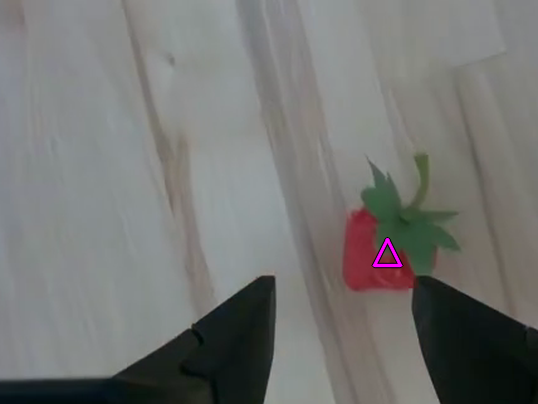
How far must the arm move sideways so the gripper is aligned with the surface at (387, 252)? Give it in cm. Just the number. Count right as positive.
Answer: +1.5
